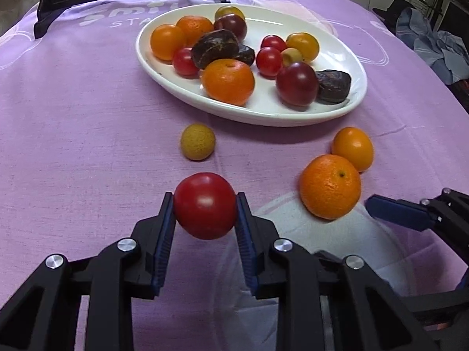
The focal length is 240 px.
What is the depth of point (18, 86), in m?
0.23
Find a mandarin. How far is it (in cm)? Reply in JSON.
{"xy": [329, 187], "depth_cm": 13.0}
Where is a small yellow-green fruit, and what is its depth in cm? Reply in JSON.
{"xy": [198, 142], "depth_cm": 16.5}
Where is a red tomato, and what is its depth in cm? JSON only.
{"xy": [204, 204], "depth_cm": 10.2}
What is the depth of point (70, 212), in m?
0.14
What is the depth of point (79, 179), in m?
0.16
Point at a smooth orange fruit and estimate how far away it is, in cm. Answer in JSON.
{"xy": [353, 148], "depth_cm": 15.8}
